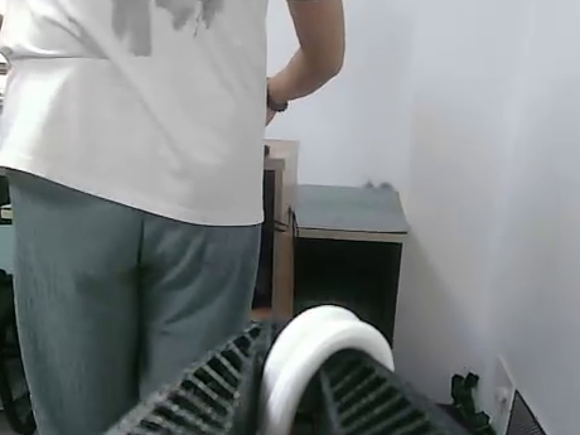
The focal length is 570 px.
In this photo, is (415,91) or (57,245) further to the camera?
(415,91)

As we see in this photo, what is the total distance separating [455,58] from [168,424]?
1569mm

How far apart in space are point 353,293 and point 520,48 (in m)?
0.776

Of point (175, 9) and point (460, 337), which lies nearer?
point (175, 9)

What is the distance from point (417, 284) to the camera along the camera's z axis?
1689mm

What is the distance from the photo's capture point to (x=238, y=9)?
741 millimetres

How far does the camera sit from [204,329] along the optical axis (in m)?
0.818

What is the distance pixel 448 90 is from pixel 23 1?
1.142 meters

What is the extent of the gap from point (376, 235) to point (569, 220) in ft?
1.422

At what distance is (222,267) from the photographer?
31.54 inches

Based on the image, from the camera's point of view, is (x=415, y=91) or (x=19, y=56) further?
(x=415, y=91)

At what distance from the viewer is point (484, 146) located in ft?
5.055

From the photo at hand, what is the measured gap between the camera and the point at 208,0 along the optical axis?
0.712 metres

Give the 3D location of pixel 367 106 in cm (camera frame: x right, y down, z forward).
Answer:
(22.2, -31.7, 162.9)

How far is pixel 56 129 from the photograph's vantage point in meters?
0.687

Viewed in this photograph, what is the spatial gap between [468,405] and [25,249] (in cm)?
132.7

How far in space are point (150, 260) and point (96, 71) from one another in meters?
0.242

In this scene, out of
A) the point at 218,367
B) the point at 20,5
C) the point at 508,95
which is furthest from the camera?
the point at 508,95

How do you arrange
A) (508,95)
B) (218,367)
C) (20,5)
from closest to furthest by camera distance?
(218,367), (20,5), (508,95)

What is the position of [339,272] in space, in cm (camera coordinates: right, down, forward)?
(13.5, 15.0, 153.1)

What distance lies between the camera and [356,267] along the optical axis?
1527 mm

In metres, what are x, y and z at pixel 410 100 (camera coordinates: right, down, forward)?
(0.337, -0.329, 1.589)

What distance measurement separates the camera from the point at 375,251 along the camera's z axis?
4.955 ft
